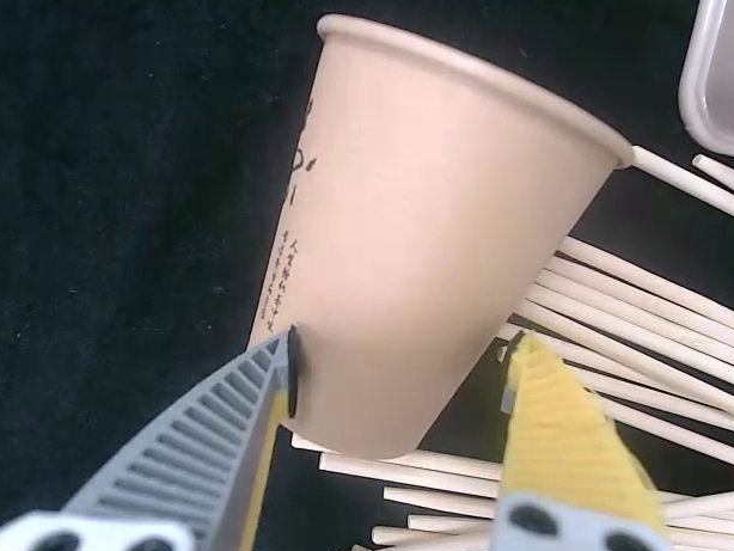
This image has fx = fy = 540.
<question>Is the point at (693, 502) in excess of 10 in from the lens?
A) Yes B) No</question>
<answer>B</answer>
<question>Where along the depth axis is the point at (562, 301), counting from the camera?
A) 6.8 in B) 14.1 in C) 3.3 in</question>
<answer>A</answer>
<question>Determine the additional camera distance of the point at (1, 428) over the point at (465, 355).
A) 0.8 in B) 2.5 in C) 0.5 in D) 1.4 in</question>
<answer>D</answer>
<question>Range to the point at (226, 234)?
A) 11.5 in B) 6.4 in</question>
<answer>B</answer>
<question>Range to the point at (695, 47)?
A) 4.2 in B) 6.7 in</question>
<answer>B</answer>
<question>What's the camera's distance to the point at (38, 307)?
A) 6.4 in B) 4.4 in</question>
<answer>A</answer>
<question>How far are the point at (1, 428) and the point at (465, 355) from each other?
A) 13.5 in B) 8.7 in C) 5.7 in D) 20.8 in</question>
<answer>C</answer>
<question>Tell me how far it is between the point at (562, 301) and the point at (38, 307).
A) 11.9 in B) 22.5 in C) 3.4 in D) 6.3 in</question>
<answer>D</answer>
